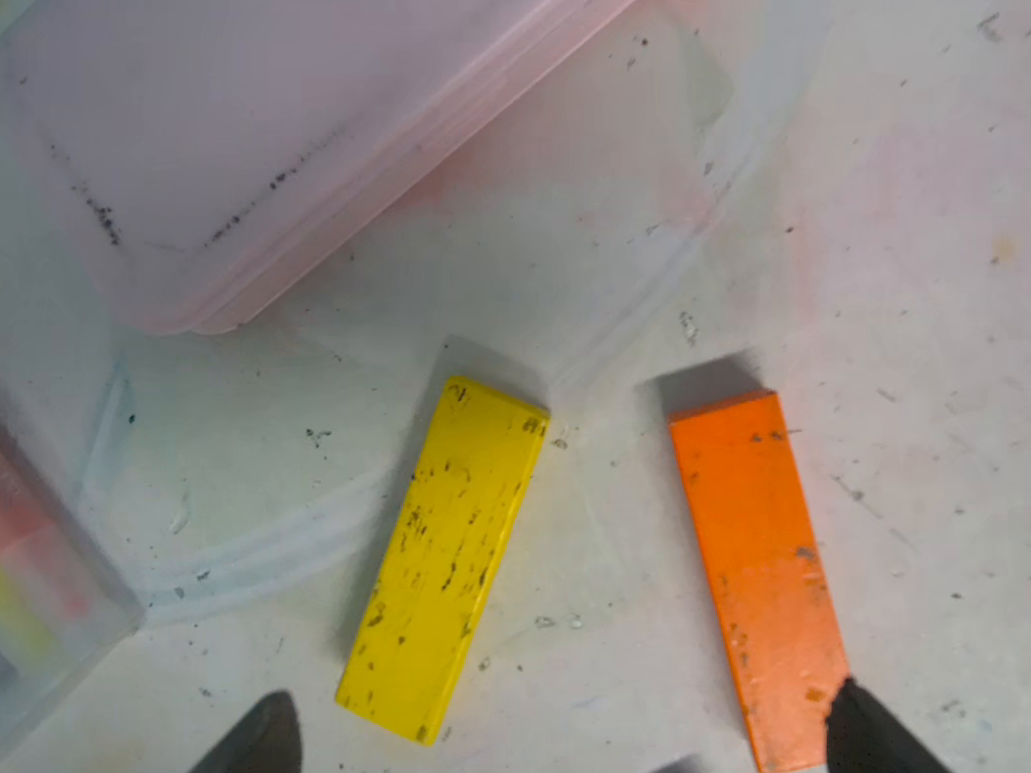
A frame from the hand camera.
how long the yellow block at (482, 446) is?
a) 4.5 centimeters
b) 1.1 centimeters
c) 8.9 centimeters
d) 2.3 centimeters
c) 8.9 centimeters
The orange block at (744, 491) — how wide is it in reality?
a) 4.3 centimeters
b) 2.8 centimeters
b) 2.8 centimeters
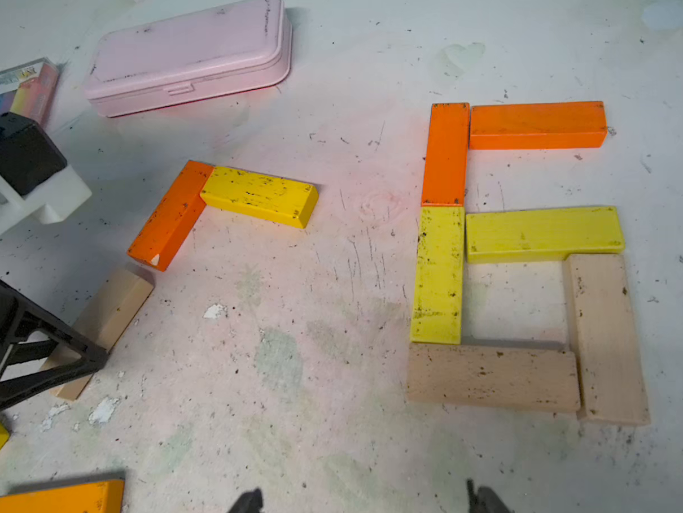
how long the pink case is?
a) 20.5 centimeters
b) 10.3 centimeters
a) 20.5 centimeters
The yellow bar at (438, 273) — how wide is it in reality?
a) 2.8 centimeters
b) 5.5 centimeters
a) 2.8 centimeters
